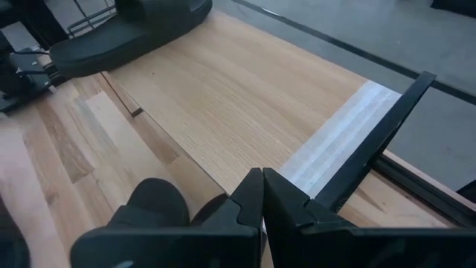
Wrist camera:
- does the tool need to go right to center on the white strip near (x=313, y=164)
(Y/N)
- Y
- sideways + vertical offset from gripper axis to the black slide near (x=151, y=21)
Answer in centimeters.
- left: 12.7 centimeters, up: 8.5 centimeters
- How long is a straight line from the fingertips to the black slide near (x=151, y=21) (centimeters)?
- approx. 29.8 centimeters
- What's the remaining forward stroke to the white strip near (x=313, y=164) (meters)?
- approx. 0.093 meters
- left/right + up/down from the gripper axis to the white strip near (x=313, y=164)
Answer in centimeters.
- right: 5.4 centimeters, down: 4.2 centimeters
